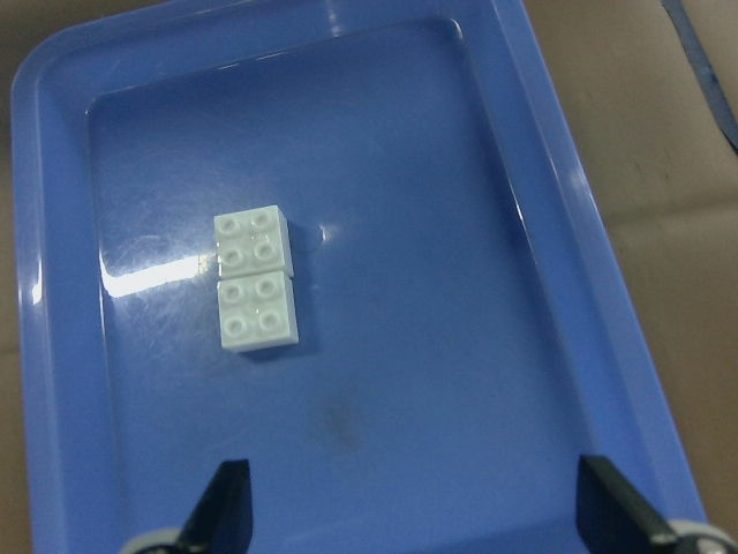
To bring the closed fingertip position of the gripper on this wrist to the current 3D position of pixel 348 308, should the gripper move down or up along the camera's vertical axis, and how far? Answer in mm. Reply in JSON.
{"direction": "up", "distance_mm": 43}

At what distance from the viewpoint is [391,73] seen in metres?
0.295

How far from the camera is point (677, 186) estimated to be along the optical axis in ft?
0.879

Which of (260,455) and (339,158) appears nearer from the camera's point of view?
(260,455)

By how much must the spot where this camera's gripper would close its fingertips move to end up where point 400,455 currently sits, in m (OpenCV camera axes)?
(0.001, 0.022, 0.083)

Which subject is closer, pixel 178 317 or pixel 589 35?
pixel 178 317

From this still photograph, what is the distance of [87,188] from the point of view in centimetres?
28.9

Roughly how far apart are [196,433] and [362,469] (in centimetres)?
8.0

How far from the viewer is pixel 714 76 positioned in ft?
0.924

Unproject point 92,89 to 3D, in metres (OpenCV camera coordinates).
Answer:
(-0.156, -0.107, 0.300)

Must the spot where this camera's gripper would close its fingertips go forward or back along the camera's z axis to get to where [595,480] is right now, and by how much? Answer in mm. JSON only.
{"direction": "back", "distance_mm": 27}

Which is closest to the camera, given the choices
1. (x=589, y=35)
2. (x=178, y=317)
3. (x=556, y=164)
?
(x=556, y=164)

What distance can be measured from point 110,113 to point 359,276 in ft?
0.563

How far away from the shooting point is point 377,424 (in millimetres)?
248

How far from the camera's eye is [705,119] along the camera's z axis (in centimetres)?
27.6

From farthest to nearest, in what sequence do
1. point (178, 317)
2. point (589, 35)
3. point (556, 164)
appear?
point (589, 35)
point (178, 317)
point (556, 164)

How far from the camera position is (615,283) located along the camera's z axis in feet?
0.748

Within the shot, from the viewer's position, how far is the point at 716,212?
10.35 inches

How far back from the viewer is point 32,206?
26.0 centimetres

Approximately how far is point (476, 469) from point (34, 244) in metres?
0.232

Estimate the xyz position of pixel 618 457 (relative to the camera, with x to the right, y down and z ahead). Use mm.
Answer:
(106, 77, 229)

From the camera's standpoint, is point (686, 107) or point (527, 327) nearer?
point (527, 327)

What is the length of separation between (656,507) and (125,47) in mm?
333

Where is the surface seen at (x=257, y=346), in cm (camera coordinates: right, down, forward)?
(-5.4, 3.2, 25.4)

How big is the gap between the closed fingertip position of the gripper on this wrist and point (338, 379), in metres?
0.098

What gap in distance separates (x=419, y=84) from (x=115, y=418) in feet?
0.756

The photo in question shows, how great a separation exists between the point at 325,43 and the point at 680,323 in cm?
23.6
